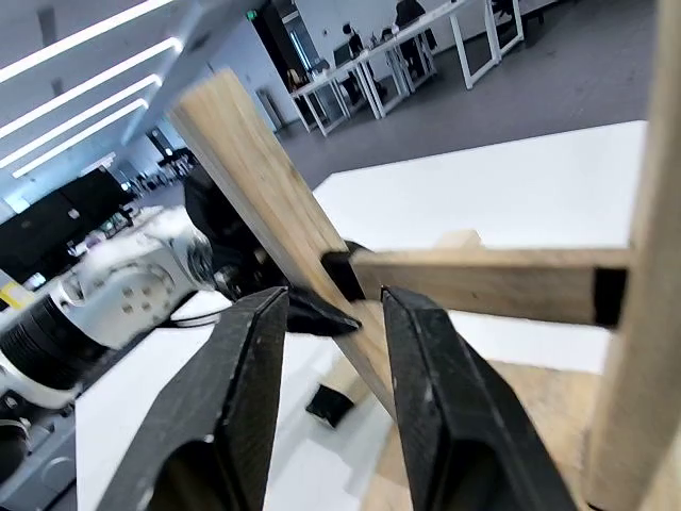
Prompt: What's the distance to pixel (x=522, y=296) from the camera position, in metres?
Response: 0.107

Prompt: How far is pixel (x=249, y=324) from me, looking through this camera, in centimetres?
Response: 7.2

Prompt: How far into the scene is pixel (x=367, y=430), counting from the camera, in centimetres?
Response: 25.4

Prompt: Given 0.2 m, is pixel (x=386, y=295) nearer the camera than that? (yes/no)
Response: Yes.

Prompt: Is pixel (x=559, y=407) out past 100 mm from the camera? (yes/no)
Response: Yes.

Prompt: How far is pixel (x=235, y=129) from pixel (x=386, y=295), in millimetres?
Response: 105

